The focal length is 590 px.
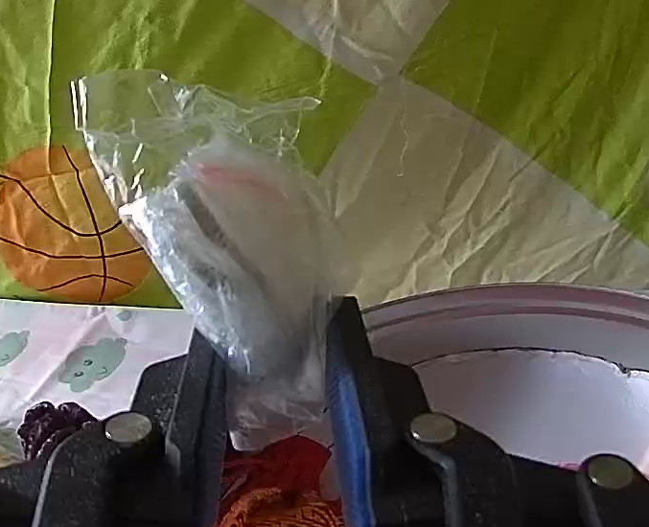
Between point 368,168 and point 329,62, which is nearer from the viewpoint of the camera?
point 329,62

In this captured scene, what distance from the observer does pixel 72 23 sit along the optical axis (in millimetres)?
338

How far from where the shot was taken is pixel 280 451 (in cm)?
26.1

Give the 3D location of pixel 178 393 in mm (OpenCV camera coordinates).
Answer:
(-23, 22, 93)

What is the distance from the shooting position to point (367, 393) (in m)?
0.093

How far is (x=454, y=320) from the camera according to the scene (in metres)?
0.324

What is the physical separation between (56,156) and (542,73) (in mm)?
340

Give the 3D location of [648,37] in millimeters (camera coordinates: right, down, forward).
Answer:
(218, -138, 326)

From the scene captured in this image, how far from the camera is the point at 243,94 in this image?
35.3 cm

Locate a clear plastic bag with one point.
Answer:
(239, 251)

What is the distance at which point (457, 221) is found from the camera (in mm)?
407

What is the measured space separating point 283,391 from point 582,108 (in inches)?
12.91

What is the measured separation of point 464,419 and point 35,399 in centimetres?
27.7

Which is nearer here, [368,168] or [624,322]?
[624,322]

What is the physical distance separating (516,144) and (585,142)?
0.050 metres

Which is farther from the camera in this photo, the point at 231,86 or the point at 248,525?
the point at 231,86

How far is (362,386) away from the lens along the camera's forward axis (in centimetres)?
9.5

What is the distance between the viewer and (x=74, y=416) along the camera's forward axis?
30.3 cm
